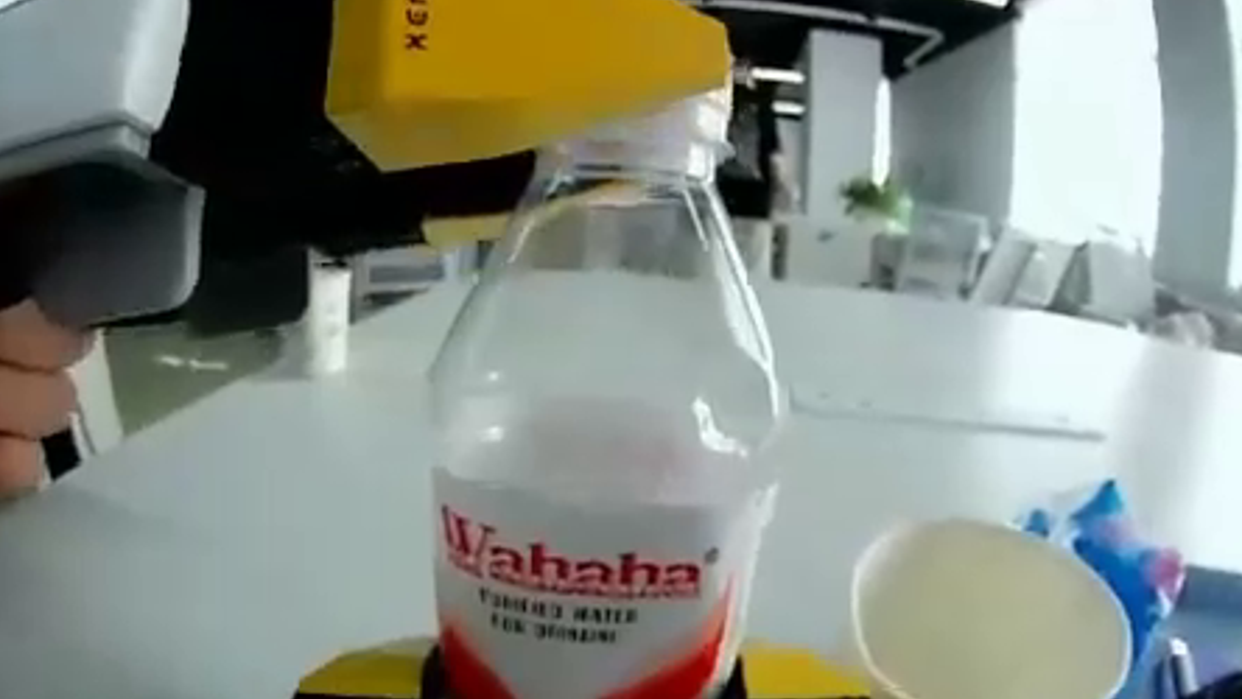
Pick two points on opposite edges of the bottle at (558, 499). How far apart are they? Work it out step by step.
Real size ≈ 4.4 cm
Opposite edges: (437, 503), (773, 494)
Apparent size = √((773 − 437)² + (503 − 494)²) = 336 px
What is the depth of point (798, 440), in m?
0.357
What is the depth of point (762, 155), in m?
2.443
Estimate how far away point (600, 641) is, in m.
0.073
